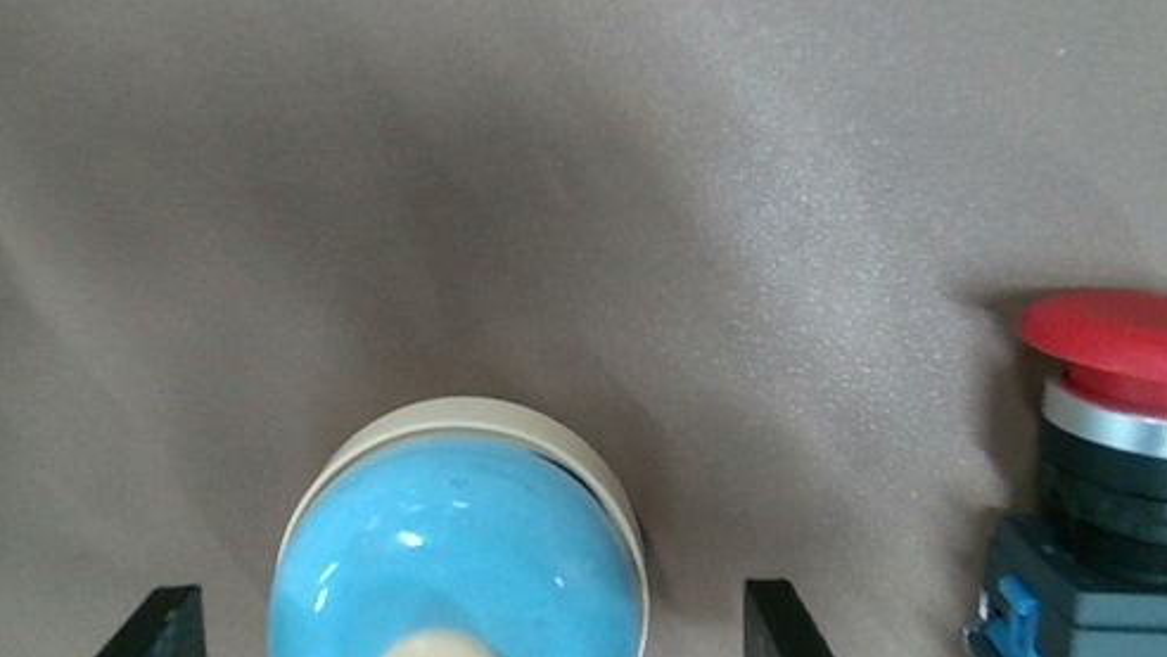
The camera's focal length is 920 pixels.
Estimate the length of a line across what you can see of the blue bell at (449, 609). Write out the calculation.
True span ~ 5.7 cm
Endpoints: (269, 609), (648, 609)
Apparent span = 648 - 269 = 379 px
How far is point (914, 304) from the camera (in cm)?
15.3
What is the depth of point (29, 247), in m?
0.16
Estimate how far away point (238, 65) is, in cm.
15.4
